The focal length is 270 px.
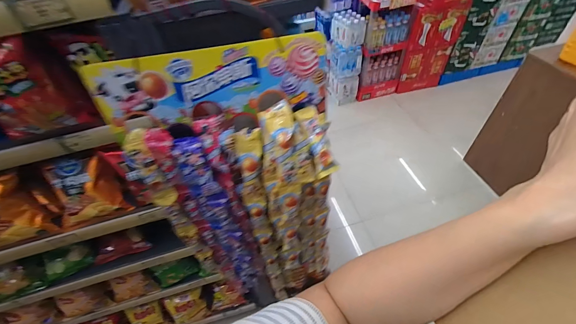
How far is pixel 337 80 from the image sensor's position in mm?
2181

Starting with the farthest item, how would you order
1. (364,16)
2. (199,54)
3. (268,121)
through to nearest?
1. (364,16)
2. (268,121)
3. (199,54)

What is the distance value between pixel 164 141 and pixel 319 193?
29.4cm

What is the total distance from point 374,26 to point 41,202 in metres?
2.037

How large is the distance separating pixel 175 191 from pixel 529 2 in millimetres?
2812

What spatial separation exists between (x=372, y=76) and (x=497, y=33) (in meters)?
1.040

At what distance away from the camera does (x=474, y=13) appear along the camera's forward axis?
1.960 metres

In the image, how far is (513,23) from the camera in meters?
2.124

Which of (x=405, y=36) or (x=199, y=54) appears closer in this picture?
(x=199, y=54)

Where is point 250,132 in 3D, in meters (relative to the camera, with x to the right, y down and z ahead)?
(-0.062, -0.048, 0.446)

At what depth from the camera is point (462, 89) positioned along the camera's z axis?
2.389 metres

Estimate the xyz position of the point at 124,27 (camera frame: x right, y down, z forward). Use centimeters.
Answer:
(-20.4, -16.8, 33.6)

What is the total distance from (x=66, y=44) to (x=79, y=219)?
0.387 metres

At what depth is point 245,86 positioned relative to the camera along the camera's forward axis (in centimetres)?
39.6

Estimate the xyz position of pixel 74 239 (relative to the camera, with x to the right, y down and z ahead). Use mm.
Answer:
(-505, 183, 635)

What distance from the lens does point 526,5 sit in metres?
2.017

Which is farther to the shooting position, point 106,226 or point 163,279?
point 163,279

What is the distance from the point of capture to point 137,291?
3.125 ft

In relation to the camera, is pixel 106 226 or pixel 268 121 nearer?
pixel 268 121

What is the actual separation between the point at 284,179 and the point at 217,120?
0.144 meters

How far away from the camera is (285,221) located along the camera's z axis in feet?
1.766

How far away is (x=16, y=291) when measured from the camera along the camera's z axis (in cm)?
71.9

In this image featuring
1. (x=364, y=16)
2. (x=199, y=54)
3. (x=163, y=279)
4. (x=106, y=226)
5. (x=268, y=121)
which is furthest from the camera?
(x=364, y=16)
